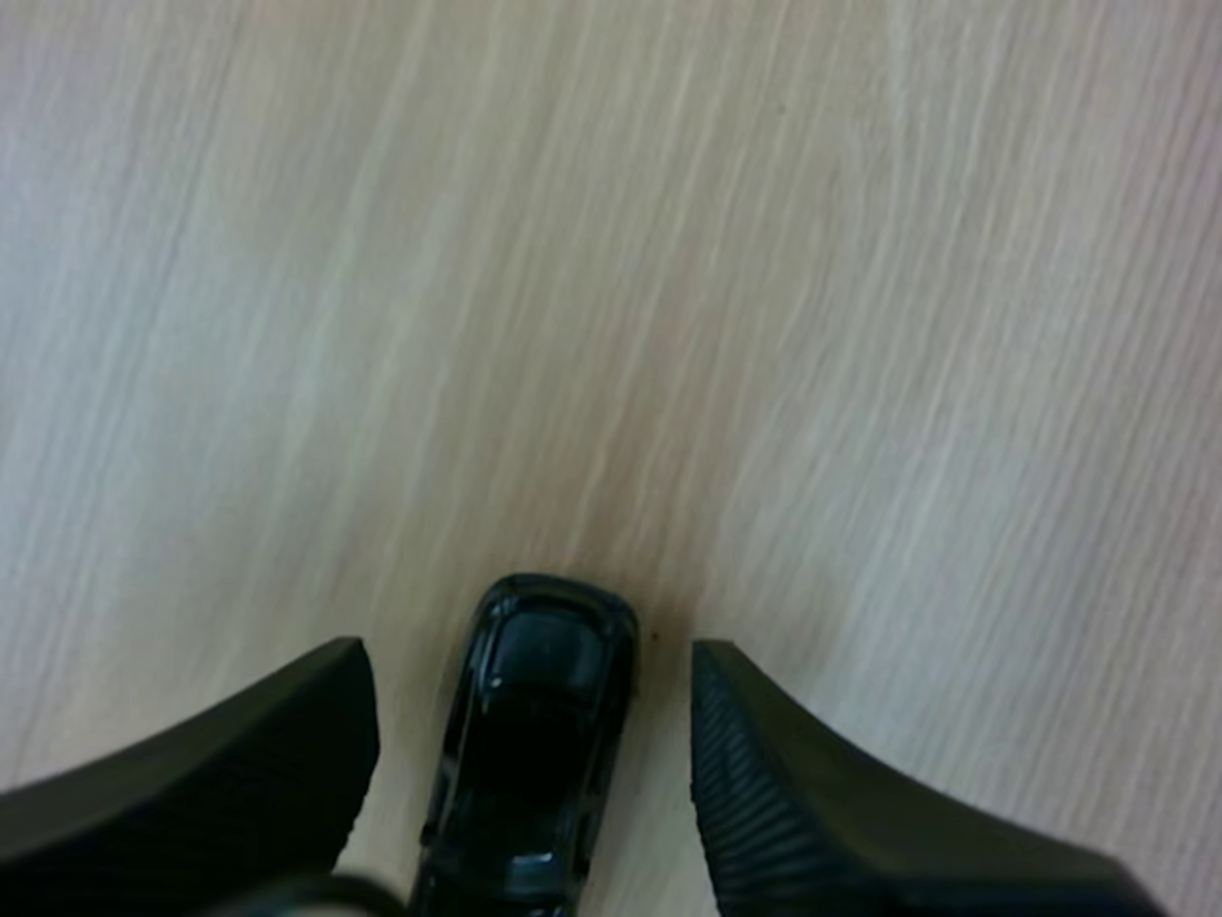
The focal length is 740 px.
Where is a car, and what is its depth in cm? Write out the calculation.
Position in the image: (537, 746)
Edge pixels: (446, 736), (609, 776)
Span in pixels = √((609 − 446)² + (776 − 736)²) = 168 px
True span ≈ 2.6 cm
Depth = focal length × true span / span in pixels = 740 × 2.6 / 168 = 11.5 cm
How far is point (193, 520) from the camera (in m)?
0.13
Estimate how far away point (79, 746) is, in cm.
13.3
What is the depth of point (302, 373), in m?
0.13
